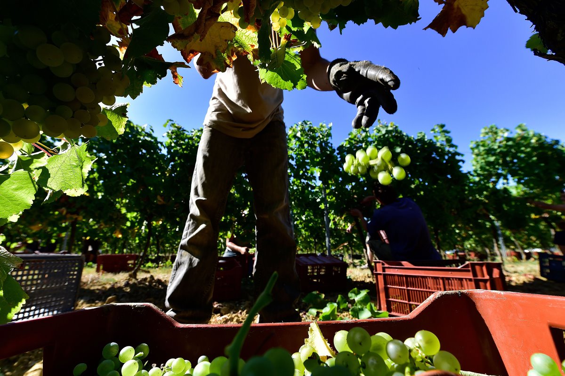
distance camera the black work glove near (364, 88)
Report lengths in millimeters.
896 millimeters.
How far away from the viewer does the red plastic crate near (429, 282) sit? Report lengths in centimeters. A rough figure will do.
153 centimeters.
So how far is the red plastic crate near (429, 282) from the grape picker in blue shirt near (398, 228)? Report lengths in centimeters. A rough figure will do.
84 centimeters.
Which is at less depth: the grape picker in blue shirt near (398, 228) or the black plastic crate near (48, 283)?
The black plastic crate.
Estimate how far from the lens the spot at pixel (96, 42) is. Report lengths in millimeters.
567 millimeters.
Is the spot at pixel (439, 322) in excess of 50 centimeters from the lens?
Yep.
